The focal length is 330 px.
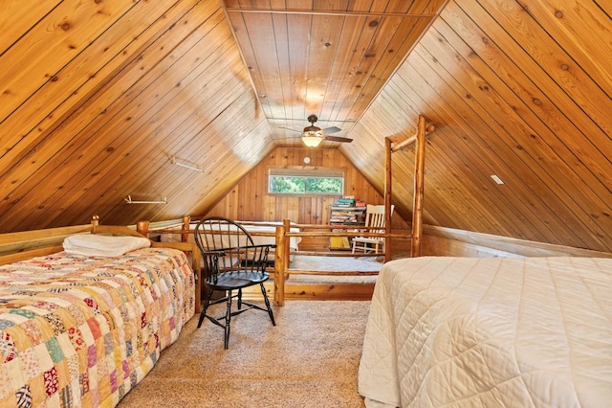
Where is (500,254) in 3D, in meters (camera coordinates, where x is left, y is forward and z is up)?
(-2.32, 3.89, -0.60)

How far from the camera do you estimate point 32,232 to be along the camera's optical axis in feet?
8.04

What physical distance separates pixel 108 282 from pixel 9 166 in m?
0.83

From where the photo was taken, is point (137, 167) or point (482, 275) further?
point (137, 167)

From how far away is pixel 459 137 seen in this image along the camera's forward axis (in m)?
2.81

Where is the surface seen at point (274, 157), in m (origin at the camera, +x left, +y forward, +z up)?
(0.62, 6.49, 0.92)

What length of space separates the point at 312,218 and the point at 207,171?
2.70 m

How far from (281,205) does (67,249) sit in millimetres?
4310

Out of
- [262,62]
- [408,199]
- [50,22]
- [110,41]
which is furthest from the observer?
[408,199]

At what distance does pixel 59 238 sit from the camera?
278 cm

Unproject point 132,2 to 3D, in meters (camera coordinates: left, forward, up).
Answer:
(0.78, 1.47, 0.90)

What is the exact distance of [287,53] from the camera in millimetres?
2484

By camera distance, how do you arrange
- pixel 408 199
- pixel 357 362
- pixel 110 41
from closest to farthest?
pixel 110 41 → pixel 357 362 → pixel 408 199

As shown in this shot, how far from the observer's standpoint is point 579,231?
243 centimetres

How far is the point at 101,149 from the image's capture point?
7.50 ft

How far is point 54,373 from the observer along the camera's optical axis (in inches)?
46.7

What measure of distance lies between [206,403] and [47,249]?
1723 millimetres

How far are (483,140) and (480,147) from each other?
0.39 ft

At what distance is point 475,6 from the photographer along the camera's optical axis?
1662 mm

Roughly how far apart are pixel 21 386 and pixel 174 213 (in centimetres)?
405

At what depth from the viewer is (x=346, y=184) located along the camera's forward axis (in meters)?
6.48

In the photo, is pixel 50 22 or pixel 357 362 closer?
pixel 50 22

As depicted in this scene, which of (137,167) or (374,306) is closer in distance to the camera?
(374,306)
